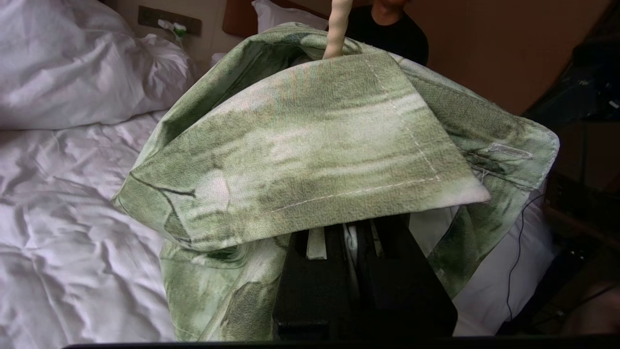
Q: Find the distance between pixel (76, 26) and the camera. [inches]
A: About 28.2 in.
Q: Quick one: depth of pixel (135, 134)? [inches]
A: 31.6 in or so.
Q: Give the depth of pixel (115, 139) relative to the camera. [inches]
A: Estimated at 29.7 in.
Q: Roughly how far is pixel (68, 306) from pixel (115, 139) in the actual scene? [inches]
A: It comes to 18.3 in.
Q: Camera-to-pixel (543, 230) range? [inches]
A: About 40.0 in from the camera.
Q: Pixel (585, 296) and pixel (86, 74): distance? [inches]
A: Straight line: 62.1 in.
